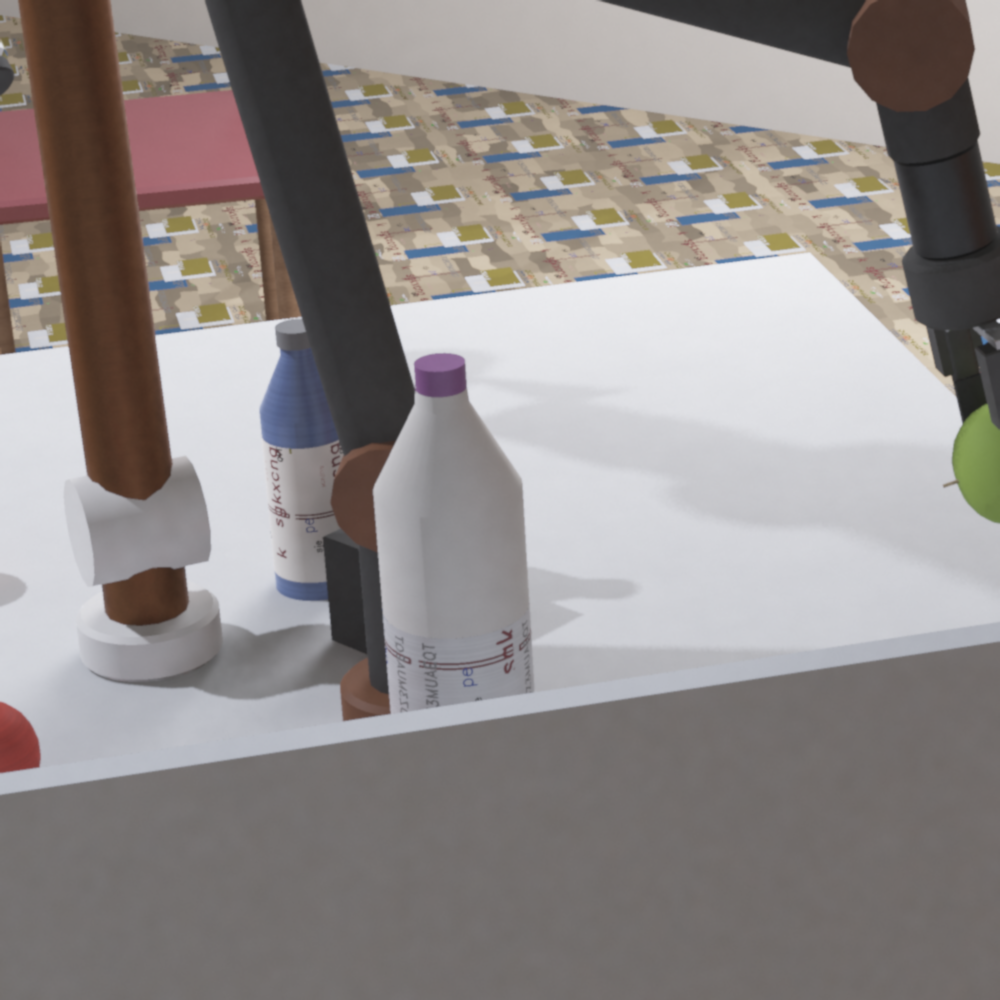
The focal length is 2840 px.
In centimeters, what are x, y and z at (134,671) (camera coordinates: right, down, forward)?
(-25.2, 11.8, 195.9)

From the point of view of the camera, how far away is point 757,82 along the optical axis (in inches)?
202.05

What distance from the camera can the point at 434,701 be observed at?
1677 mm

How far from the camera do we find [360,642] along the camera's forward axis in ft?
6.51

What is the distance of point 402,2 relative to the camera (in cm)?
556.1

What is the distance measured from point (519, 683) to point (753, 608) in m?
0.37

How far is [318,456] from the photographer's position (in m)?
2.02

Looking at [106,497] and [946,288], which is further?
[106,497]

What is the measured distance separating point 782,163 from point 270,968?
3.72 m

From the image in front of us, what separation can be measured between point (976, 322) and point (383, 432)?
14.66 inches

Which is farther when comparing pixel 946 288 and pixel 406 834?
pixel 946 288

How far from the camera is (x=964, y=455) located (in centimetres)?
175.2

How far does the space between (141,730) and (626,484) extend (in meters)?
0.50

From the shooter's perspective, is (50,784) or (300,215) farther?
(300,215)

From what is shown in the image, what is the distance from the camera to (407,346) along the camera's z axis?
2536mm

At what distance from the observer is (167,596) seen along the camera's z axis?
196.6cm

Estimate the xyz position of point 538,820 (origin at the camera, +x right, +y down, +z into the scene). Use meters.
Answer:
(0.019, 0.156, 1.384)
